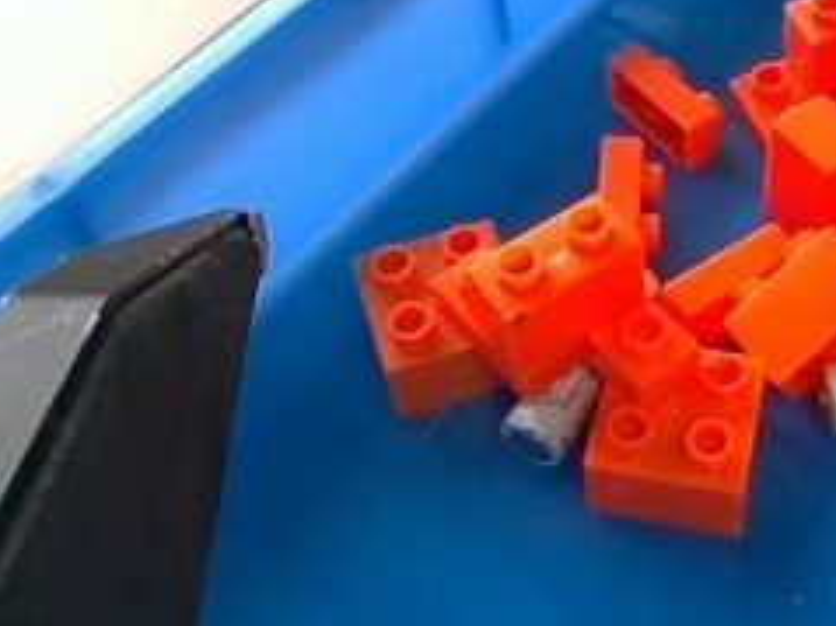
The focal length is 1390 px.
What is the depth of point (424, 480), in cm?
26.3
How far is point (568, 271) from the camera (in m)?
0.243
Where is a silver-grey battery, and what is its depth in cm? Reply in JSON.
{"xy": [547, 428], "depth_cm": 25.5}
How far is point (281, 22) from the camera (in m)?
0.266
